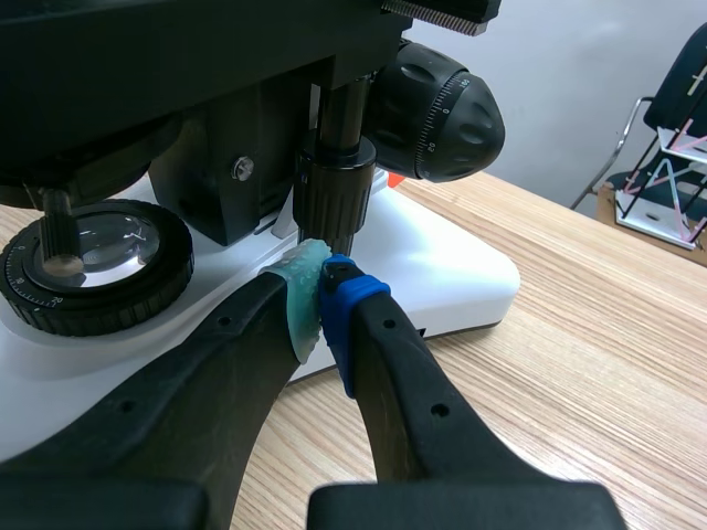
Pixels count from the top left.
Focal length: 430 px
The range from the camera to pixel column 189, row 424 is 6.9cm.
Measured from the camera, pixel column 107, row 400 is 6.7cm away.
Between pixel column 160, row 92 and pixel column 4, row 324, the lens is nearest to pixel column 160, row 92.
